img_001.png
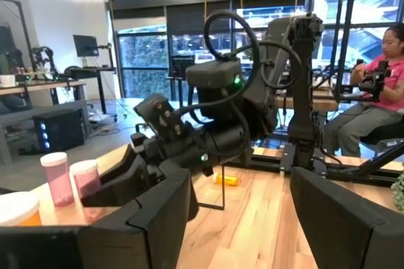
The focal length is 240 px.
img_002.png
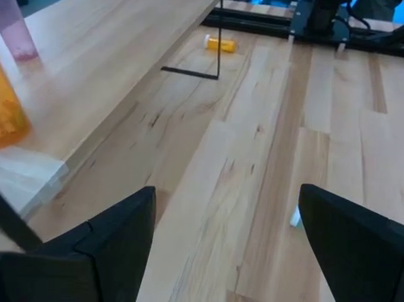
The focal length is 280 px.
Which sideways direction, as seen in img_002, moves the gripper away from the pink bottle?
right

